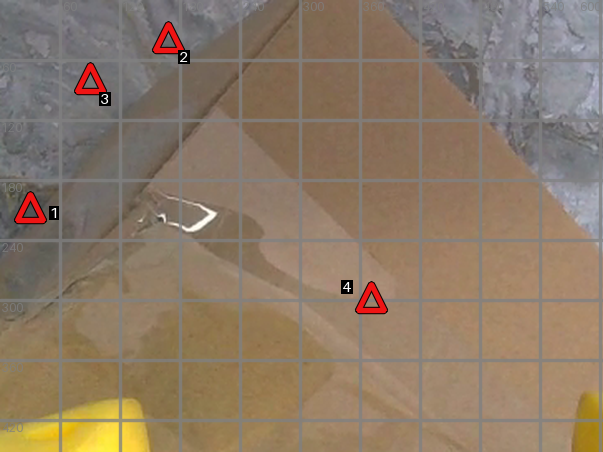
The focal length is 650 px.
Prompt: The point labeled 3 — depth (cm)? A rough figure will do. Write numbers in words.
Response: Twenty-seven centimetres.

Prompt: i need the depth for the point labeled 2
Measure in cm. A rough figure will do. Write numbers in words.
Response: Twenty-eight centimetres.

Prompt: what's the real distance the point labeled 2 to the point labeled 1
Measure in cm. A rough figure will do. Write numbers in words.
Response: Nine centimetres.

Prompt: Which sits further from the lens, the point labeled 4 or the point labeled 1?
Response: The point labeled 1.

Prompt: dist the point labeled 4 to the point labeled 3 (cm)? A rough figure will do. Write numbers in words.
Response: Nineteen centimetres.

